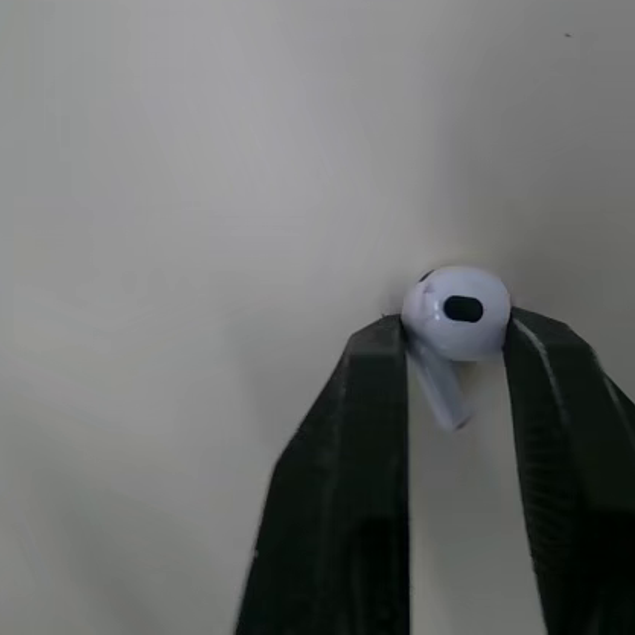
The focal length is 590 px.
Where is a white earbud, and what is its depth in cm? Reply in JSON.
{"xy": [456, 314], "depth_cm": 9.5}
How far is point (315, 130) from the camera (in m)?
0.10
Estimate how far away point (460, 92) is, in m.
0.09
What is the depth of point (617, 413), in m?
0.07
